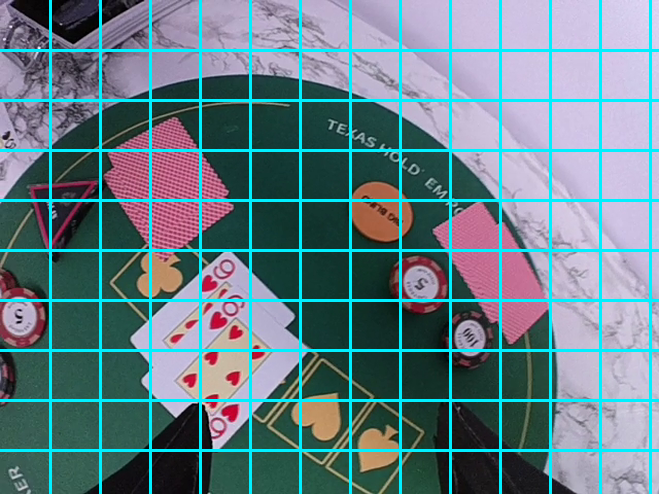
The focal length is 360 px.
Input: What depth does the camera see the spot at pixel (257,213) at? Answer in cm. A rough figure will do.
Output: ~24 cm
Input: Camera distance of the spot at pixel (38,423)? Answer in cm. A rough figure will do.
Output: ~16 cm
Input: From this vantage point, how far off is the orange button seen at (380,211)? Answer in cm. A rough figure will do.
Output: ~26 cm
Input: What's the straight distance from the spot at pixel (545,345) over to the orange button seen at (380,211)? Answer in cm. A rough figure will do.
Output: ~18 cm
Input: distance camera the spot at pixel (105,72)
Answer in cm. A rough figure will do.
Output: ~27 cm
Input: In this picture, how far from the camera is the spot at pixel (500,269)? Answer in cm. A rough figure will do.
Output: ~27 cm
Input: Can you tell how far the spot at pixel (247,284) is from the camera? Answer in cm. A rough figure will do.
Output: ~22 cm
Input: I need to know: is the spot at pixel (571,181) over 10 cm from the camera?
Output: yes
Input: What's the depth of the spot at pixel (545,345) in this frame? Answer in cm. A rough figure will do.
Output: ~25 cm
